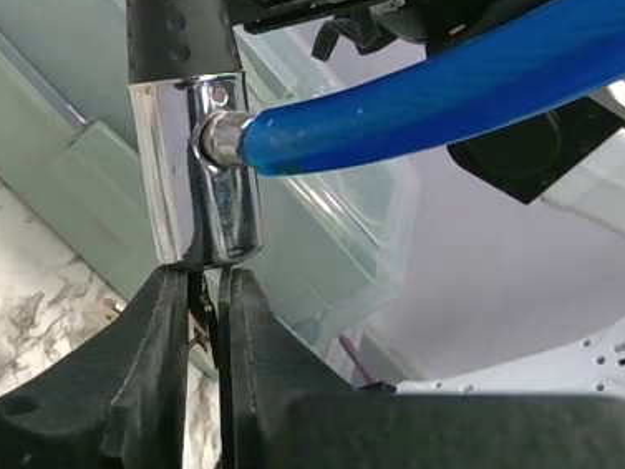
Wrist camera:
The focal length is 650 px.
Need depth of point (249,169) from the camera. Tell me briefly. 5.1 inches or so.
How far off is point (224,29) from point (272,261)? Tell me briefly. Around 15.1 inches, point to point.
Quick one: depth of point (224,29)? Answer in a sentence. Point (224,29) sits about 5.0 inches away.
If I'm looking through this camera, how far away is point (272,261)? Answer in a sentence. It's 19.9 inches away.
By how much does the camera's distance to point (544,338) exceed its distance to point (514,87)? Tell me briefly. 29.4 inches, approximately.
